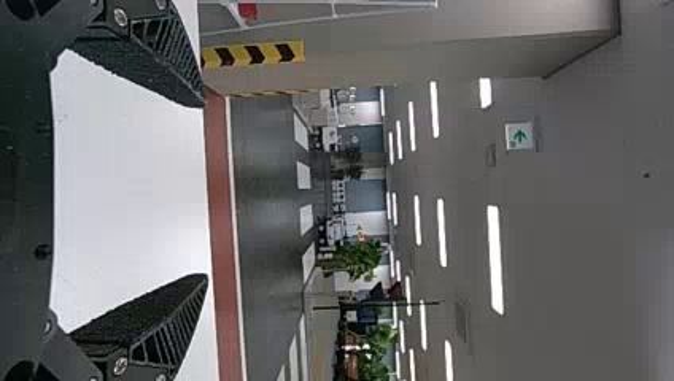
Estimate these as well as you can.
Operator: Taking depth into account, what's the distance between the spot at pixel 525,246 and the spot at pixel 240,30? Roughly is fine.
Robot: 10 ft
Operator: Taking depth into account, what's the distance between the spot at pixel 477,235 and the spot at pixel 619,94? Roughly is fine.
Robot: 10 ft
Operator: Taking depth into account, what's the distance between the spot at pixel 635,111 and the spot at pixel 547,243? Roughly is fine.
Robot: 5 ft
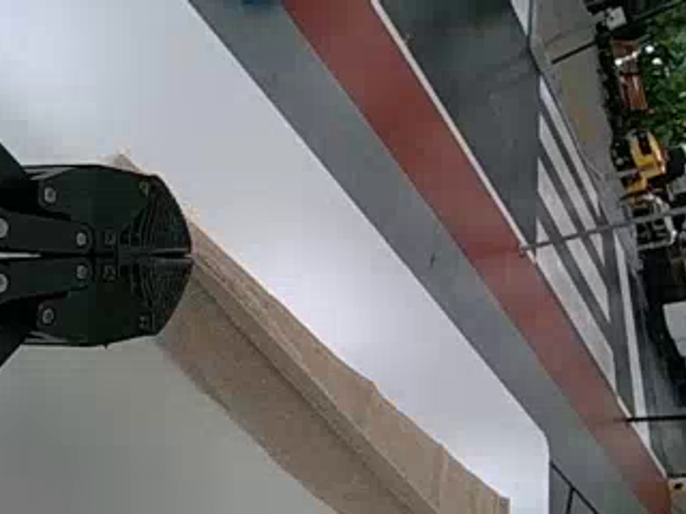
Operator: Taking depth into account, what's the distance between the spot at pixel 346,210 and the spot at pixel 378,135? Roughly is fine.
Robot: 6 ft
Operator: Taking depth into account, what's the distance between the spot at pixel 680,61 and the spot at pixel 26,367? Roughly is fine.
Robot: 42 ft
Operator: Taking depth into account, what's the distance between the spot at pixel 483,28 and the spot at pixel 311,470? Roughly is fine.
Robot: 16 ft
